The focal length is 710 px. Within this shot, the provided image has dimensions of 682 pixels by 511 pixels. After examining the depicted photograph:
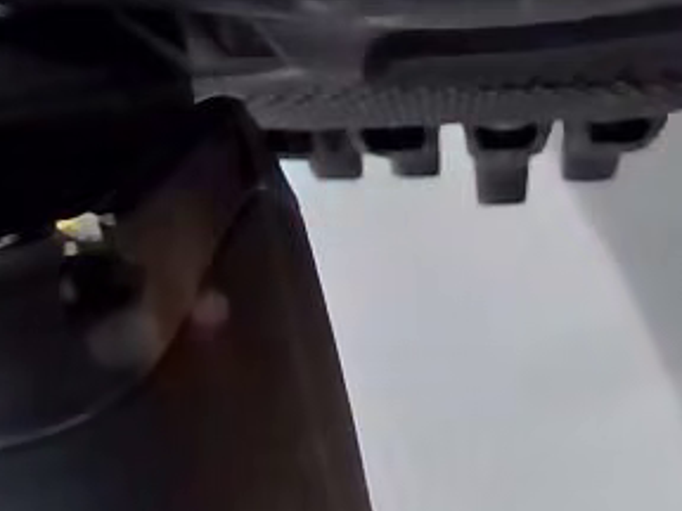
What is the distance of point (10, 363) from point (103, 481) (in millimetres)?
12

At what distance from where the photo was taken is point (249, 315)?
6.6cm

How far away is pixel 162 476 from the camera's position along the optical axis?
0.06 m

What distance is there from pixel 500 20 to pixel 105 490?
5.0 centimetres

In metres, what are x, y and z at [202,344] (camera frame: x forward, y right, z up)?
(0.062, -0.012, -0.008)

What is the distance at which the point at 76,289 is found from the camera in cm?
5.5

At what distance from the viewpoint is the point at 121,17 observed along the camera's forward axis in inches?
2.55

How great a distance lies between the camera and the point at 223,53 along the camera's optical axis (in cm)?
6.9

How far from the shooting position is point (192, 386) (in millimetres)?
61

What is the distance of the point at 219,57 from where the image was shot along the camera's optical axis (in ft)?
0.23

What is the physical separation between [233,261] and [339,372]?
0.93 inches

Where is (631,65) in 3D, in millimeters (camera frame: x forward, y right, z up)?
(70, 29, 19)

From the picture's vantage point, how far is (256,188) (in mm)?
69

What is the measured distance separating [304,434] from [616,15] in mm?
49

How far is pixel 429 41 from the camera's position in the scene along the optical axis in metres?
0.07

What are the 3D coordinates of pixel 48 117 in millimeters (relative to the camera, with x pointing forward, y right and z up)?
(65, -26, 12)

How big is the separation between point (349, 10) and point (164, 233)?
2.4 cm

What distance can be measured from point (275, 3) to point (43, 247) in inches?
1.03
